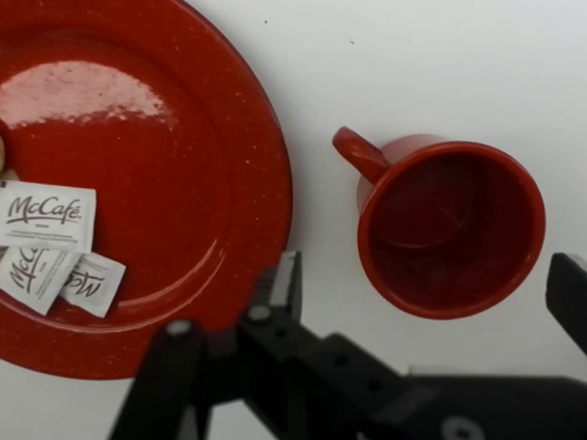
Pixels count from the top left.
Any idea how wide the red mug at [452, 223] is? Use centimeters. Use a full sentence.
A grasp on the red mug at [452, 223] requires a jaw opening of about 9.1 centimeters.
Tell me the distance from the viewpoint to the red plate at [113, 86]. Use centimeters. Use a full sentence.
Measured from the camera, the red plate at [113, 86] is 27.0 centimeters away.
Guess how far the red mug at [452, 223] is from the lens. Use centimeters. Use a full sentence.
In camera coordinates, the red mug at [452, 223] has a depth of 29.6 centimeters.
